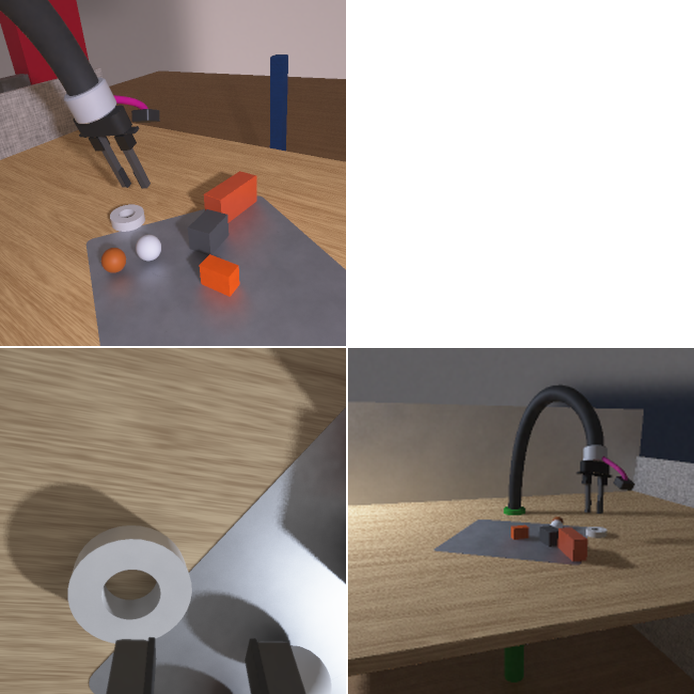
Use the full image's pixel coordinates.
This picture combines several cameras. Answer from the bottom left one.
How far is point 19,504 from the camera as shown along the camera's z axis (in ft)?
0.56

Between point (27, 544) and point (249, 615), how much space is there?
14.6 centimetres

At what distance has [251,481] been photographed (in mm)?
182

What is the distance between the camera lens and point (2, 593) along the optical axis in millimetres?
186

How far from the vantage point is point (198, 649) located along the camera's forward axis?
220 millimetres

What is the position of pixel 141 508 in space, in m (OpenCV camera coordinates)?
(-0.018, -0.007, 0.179)

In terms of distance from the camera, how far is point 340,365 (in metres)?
0.17

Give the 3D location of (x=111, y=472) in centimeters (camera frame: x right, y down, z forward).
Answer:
(-3.3, -2.5, 17.0)

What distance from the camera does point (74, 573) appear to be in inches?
6.54

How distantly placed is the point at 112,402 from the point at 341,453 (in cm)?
13.0

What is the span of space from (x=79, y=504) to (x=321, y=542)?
148 mm

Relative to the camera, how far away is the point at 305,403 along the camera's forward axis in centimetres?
17.1

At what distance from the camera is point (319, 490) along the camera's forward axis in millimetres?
189

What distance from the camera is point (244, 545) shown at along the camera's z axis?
0.20m

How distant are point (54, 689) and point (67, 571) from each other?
0.09 metres

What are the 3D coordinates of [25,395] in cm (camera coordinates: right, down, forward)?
(-6.9, -5.9, 15.1)

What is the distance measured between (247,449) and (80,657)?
0.17m
